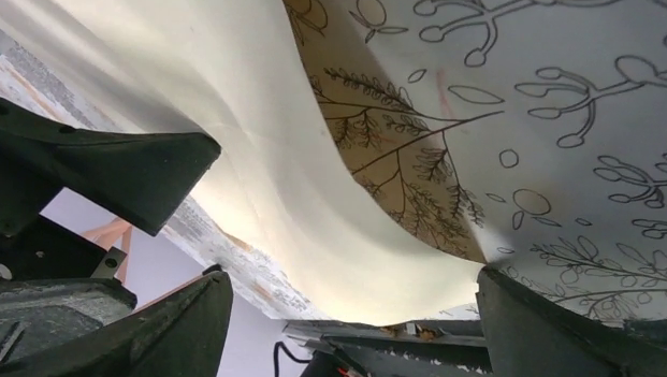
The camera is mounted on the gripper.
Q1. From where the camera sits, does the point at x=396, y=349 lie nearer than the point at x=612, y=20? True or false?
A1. false

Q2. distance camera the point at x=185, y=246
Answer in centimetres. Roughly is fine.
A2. 74 centimetres

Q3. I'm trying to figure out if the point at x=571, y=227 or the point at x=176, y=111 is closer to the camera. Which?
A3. the point at x=571, y=227

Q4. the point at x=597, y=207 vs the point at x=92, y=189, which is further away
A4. the point at x=92, y=189

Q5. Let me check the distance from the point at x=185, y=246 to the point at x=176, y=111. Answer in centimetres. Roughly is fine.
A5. 56 centimetres

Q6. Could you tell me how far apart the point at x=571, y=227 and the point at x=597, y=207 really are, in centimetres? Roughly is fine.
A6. 1 centimetre

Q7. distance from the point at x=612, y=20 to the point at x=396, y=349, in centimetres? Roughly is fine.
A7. 32 centimetres

